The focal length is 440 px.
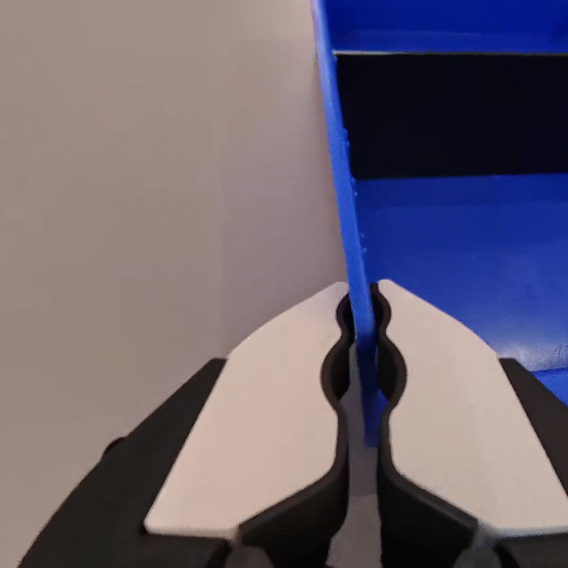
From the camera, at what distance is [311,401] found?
8.3 centimetres

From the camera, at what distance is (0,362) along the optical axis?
0.22m

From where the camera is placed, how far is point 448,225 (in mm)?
233

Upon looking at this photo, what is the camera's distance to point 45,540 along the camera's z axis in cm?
6.6

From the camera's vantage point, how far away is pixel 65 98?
0.982ft

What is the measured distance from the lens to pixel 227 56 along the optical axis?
1.027ft

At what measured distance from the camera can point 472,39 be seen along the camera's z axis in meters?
0.30

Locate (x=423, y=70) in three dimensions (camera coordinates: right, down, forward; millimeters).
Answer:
(62, -92, 190)

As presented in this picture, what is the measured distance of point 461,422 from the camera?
73 millimetres

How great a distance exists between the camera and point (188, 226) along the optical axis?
0.25 metres

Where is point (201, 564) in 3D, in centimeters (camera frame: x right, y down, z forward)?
(-1.0, 3.8, 5.9)
